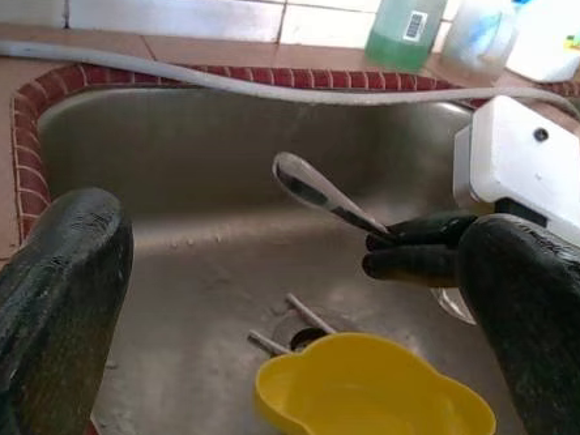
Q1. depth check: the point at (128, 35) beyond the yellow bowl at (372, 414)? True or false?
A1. True

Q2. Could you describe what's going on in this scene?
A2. The view looks down into a metal sink with reddish tile edging, where a yellow dish with a wavy rim sits near the drain beside some thin metal utensil handles. Dark fingers hold a shiny metal utensil over the basin, next to a white boxy device on the right. A pale hose runs along the back edge, with a bottle of green liquid and other containers behind it.

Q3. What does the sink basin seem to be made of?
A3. The basin looks like it is made of stainless steel.

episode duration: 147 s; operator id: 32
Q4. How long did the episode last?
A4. 147 s

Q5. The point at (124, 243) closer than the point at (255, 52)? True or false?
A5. True

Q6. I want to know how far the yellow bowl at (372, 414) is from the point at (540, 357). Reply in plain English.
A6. About 305 mm.

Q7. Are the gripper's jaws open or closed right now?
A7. The large dark jaws at the left and right edges are spread wide open.

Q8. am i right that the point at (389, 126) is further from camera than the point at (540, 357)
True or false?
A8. True

